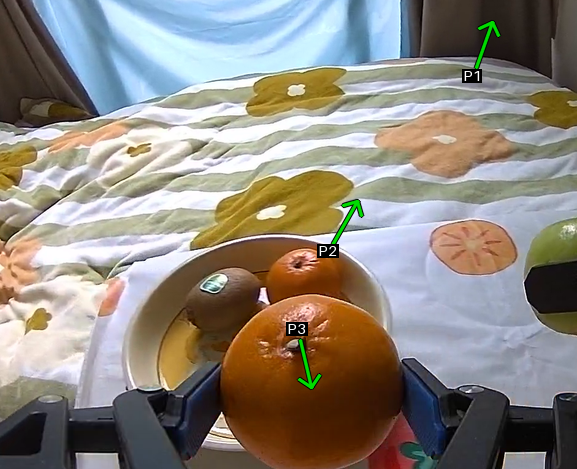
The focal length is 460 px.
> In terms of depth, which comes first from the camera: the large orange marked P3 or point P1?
large orange marked P3
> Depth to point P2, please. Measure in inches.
29.8
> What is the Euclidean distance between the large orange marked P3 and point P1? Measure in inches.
63.5
